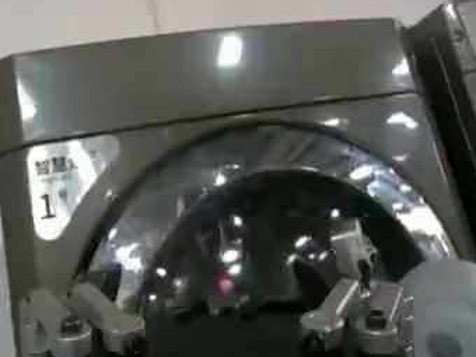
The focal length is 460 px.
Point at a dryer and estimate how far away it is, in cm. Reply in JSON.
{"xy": [205, 150], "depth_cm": 59.4}
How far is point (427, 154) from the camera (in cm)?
69.0
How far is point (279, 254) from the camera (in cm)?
59.3
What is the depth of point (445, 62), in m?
0.766
